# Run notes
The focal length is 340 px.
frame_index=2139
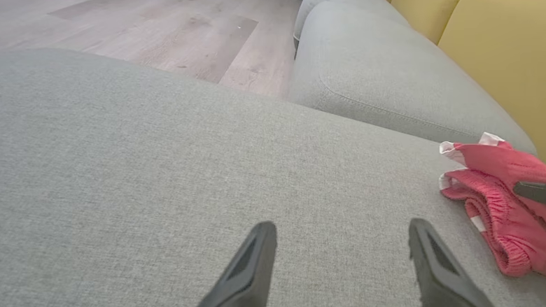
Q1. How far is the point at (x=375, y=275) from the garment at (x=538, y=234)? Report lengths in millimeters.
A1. 144 millimeters

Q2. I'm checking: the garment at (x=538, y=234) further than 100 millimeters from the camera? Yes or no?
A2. yes

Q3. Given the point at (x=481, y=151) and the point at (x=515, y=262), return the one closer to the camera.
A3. the point at (x=515, y=262)

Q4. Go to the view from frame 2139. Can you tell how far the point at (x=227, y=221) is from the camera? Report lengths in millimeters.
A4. 243 millimeters

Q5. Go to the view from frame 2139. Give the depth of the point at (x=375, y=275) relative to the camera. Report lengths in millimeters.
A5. 222 millimeters

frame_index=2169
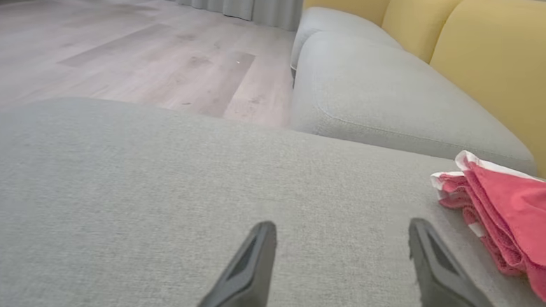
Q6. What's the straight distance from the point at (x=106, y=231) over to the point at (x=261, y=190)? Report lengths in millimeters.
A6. 127 millimeters

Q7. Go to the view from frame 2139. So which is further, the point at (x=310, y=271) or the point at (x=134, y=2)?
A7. the point at (x=134, y=2)

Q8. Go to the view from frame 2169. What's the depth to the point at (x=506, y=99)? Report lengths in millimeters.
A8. 939 millimeters

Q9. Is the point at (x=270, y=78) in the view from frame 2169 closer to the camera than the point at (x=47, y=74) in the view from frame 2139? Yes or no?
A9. no

